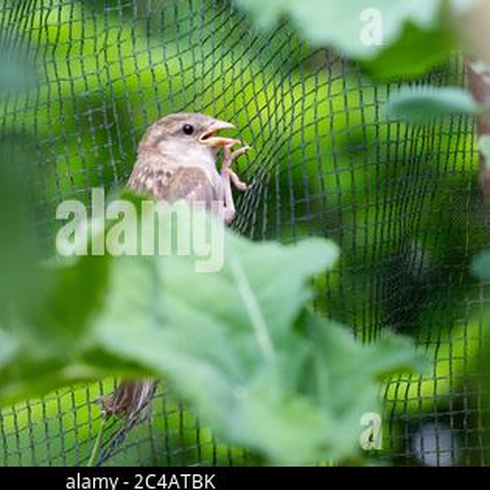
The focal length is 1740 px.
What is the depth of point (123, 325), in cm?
34.0
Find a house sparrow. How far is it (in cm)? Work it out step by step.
Position in the image: (179, 179)
Edge pixels: (126, 428), (201, 114)
Apparent size = sqrt((201 - 126)^2 + (428 - 114)^2) = 323 px
Real size: about 11.8 cm
Distance from the camera = focal length * real size / apparent size = 1740 * 11.8 / 323 = 63.6 cm
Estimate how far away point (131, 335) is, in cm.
33.8
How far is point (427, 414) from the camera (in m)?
0.57
